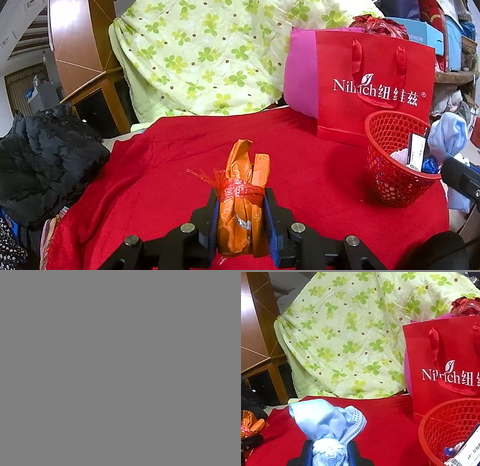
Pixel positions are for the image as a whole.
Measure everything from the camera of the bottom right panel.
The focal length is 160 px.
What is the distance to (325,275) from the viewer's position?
1.18m

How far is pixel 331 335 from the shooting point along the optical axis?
121.1 centimetres

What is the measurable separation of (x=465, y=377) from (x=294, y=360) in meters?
1.21

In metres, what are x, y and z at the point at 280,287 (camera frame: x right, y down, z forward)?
(-1.788, -2.106, 3.301)

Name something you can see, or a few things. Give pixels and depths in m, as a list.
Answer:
- red paper gift bag (462, 362): 0.364 m
- knotted light-blue face mask (331, 440): 0.100 m
- barcode (456, 465): 0.187 m

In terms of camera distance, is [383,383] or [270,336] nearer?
[383,383]

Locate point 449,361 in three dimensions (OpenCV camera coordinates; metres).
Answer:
(0.241, -0.032, 0.396)

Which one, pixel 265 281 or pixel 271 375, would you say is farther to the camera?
pixel 265 281

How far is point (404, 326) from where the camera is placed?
0.49m

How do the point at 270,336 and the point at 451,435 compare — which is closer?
the point at 451,435

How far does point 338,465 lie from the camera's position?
0.296 ft

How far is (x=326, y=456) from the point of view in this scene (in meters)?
0.09

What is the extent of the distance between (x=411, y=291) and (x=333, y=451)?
0.85 m

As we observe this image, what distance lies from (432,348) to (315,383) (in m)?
1.03

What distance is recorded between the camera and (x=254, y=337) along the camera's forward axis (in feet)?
3.64

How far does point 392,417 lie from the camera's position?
24.85 inches

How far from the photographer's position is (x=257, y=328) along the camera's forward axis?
1.09m

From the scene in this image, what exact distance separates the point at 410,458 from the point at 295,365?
1146mm
